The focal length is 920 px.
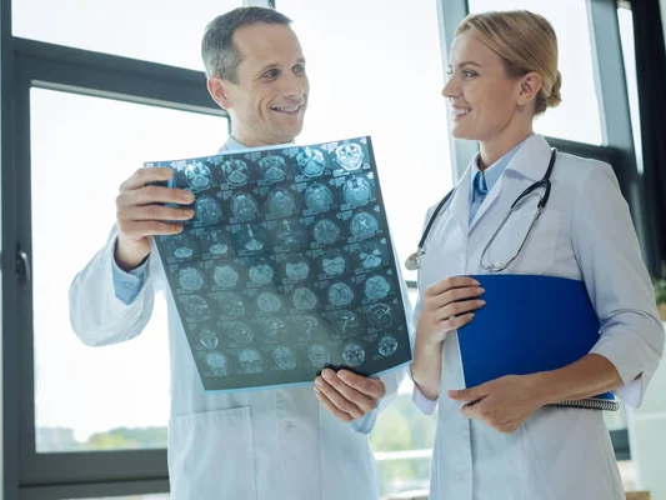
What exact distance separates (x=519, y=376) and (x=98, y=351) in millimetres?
1743

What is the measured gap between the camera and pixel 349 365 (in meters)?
1.38

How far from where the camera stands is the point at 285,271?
53.6 inches

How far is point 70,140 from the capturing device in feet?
9.26

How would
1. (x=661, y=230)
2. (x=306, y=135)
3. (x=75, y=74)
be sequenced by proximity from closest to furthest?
(x=75, y=74) < (x=306, y=135) < (x=661, y=230)

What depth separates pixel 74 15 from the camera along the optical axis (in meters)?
2.90

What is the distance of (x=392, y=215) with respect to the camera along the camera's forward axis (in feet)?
11.7

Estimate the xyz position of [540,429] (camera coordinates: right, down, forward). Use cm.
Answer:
(30, 26, 134)

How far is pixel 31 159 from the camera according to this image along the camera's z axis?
271cm

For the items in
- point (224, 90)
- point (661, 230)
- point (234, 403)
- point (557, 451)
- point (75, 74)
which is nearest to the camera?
point (557, 451)

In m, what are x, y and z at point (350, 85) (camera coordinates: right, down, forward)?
(0.07, -0.64, 3.58)

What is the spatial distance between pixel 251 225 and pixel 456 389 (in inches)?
16.0

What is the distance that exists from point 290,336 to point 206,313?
135 millimetres

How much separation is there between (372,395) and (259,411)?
24 centimetres

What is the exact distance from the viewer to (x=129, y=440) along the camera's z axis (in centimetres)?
275

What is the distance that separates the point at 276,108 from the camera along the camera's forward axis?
1760 millimetres

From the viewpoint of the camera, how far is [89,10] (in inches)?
116

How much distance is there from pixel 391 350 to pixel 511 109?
0.46 metres

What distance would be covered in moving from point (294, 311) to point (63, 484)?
1493 millimetres

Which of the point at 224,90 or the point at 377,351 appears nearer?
the point at 377,351

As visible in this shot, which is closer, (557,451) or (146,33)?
(557,451)

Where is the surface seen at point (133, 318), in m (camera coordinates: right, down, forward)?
(-0.34, 0.12, 1.58)

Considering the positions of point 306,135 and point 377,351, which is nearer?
point 377,351
